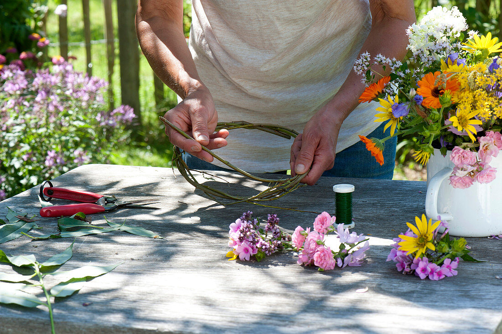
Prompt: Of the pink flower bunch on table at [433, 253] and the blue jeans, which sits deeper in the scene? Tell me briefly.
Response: It's the blue jeans.

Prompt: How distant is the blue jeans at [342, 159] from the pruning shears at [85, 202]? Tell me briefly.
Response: Roughly 52.1 centimetres in a straight line.

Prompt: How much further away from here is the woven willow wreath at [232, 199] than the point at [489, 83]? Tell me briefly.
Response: Around 25.0 centimetres, I think.

